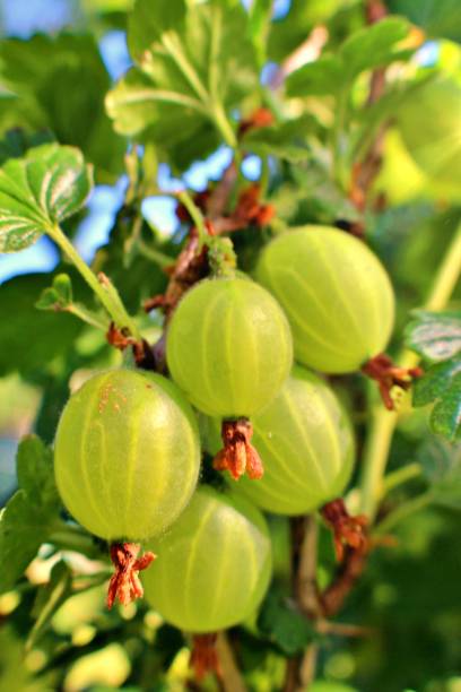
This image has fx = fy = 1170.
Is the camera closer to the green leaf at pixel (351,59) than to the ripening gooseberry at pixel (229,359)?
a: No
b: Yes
a
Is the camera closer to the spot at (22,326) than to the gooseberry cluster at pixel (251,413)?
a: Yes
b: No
b
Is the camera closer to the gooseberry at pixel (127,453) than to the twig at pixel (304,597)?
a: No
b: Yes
b
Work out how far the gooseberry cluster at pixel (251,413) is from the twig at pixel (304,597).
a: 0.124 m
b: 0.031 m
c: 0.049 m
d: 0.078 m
c
